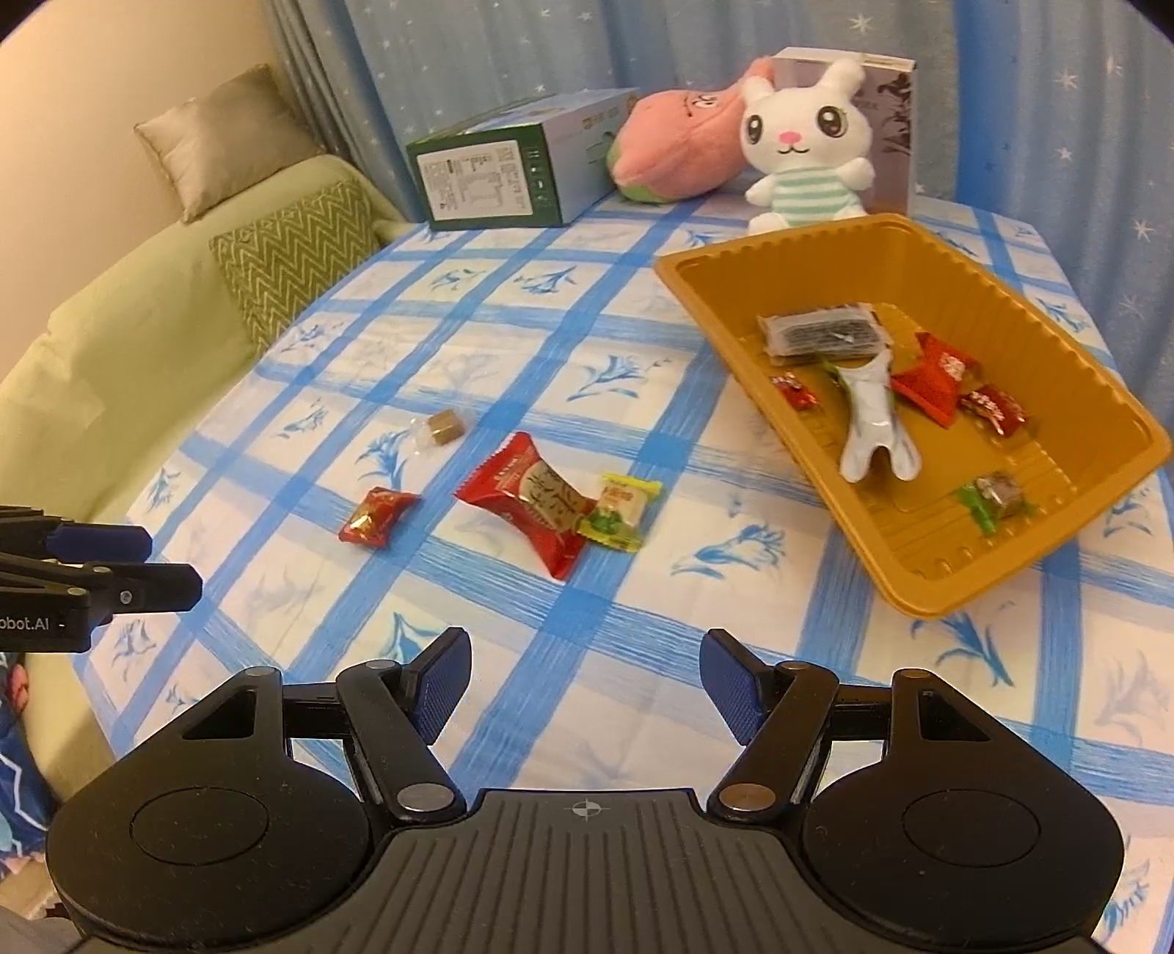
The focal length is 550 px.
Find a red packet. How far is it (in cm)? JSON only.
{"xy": [515, 485], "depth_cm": 26.1}
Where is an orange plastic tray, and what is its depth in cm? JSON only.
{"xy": [899, 260], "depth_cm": 33.2}
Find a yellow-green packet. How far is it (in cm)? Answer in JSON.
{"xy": [613, 525], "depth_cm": 27.2}
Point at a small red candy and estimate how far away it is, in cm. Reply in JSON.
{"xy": [931, 382], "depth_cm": 27.7}
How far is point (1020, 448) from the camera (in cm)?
25.4
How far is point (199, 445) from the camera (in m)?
0.430
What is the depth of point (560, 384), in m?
0.370
